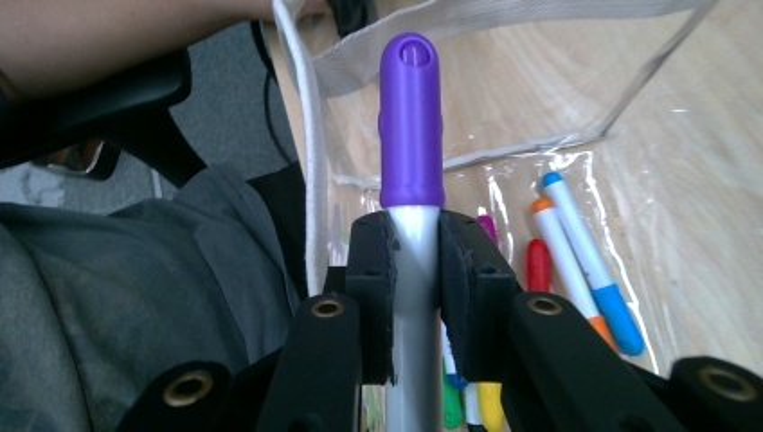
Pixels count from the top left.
In the real world, how wide is the purple-capped marker?
20 mm
